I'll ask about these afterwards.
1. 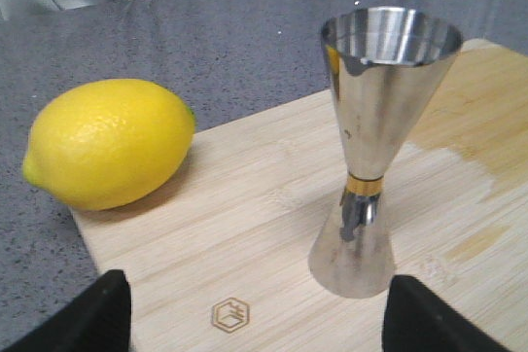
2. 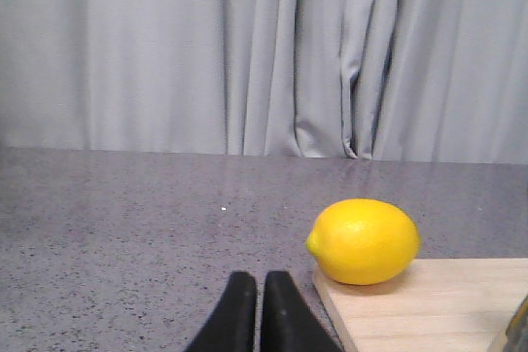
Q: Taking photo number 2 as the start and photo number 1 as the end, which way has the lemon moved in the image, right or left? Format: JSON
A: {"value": "left"}
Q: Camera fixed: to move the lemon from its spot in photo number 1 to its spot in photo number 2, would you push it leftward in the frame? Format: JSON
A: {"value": "no"}
